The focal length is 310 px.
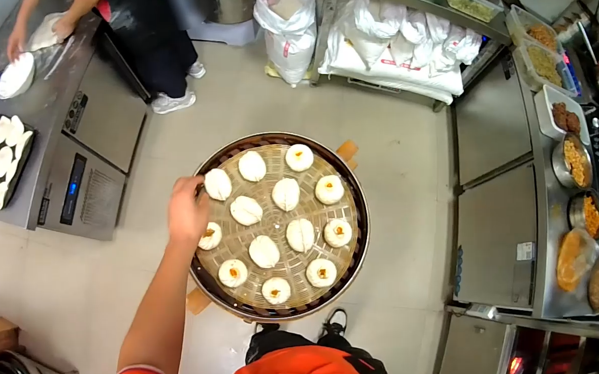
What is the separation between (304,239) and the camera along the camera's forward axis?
0.669 m

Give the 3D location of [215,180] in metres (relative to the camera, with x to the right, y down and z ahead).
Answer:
(-0.192, -0.016, 0.705)

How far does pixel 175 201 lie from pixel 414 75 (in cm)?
129.9

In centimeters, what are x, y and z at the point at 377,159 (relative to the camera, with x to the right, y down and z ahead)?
(40.9, -14.8, 161.3)

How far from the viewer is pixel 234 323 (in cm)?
134.6

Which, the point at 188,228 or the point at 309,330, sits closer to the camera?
the point at 188,228

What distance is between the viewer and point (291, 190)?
2.275 feet

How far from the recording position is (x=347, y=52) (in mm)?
1418

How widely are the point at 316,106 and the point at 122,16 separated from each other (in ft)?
3.651

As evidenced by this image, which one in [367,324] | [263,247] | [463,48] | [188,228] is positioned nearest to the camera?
[188,228]

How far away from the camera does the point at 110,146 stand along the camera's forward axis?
3.900 ft

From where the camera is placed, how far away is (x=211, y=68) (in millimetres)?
1744

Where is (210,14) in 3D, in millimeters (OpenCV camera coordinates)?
(-454, -944, 1460)

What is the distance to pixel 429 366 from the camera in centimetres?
138.7

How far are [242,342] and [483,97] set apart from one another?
5.671 feet

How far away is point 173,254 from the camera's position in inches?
19.20

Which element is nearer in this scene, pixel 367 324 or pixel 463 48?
pixel 463 48

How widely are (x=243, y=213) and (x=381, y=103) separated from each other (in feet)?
4.379

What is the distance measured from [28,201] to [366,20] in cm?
143.9

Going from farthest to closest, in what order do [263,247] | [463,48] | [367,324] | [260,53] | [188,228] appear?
[260,53]
[367,324]
[463,48]
[263,247]
[188,228]

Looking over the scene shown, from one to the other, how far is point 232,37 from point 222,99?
1.365 feet

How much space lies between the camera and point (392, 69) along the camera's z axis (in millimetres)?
1410

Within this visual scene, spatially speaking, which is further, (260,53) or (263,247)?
(260,53)
